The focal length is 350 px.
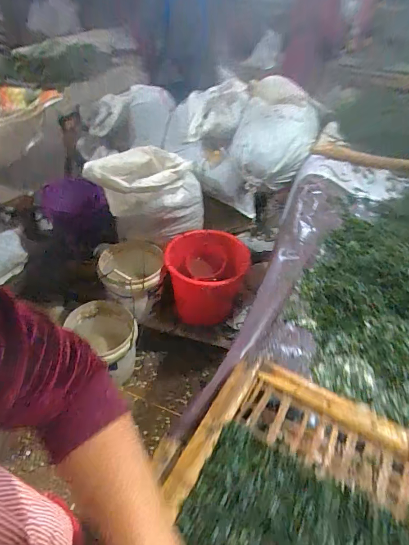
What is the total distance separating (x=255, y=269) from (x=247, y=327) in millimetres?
985

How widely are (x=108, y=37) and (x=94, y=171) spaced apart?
1375mm

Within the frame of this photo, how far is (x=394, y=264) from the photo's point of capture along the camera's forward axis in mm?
849

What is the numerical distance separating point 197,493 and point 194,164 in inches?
56.40

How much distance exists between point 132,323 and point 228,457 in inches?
40.13

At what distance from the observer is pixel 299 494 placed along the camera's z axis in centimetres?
42.8

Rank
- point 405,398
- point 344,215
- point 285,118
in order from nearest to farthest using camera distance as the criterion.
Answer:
point 405,398, point 344,215, point 285,118

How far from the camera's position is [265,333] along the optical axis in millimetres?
688

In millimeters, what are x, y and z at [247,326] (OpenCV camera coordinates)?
(88, 109, 713)

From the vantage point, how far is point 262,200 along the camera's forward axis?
5.287ft

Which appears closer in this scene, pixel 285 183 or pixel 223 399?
pixel 223 399

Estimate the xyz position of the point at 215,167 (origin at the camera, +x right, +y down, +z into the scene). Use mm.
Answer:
(48, -472, 1577)

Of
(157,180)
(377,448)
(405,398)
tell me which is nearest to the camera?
(377,448)

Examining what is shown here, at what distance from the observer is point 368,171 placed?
1.23 m

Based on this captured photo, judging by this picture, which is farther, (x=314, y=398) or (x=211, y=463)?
(x=314, y=398)

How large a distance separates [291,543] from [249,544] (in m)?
0.05

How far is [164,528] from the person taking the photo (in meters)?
0.27

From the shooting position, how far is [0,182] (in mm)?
1409

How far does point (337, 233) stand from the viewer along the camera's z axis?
38.25 inches

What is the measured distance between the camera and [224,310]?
5.023 feet

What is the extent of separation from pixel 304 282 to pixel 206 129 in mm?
1032

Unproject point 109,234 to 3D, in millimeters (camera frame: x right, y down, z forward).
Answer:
(-456, -182, 1683)

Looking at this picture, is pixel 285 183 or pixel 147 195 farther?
pixel 285 183
